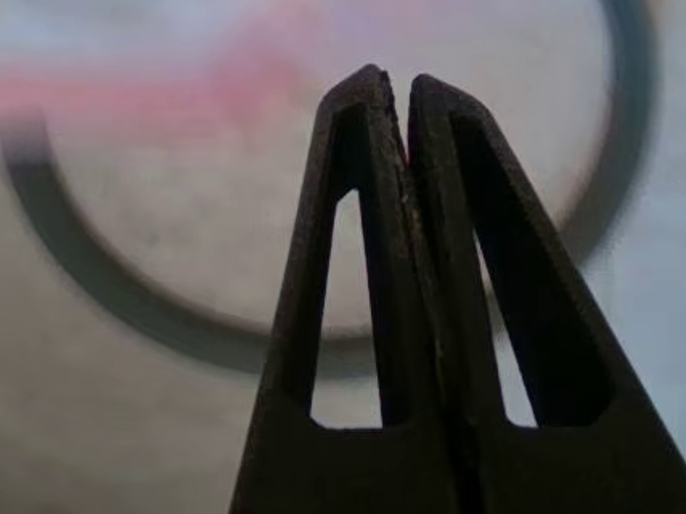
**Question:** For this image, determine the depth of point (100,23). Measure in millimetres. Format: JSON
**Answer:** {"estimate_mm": 381}

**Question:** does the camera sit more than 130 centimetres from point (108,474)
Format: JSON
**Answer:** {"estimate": false}

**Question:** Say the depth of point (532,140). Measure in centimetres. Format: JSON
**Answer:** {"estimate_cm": 42.0}

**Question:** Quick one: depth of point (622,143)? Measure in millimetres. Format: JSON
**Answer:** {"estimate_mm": 415}

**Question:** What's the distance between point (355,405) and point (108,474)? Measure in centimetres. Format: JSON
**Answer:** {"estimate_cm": 13.6}

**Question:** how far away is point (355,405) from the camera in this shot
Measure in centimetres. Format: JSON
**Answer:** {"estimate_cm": 49.5}

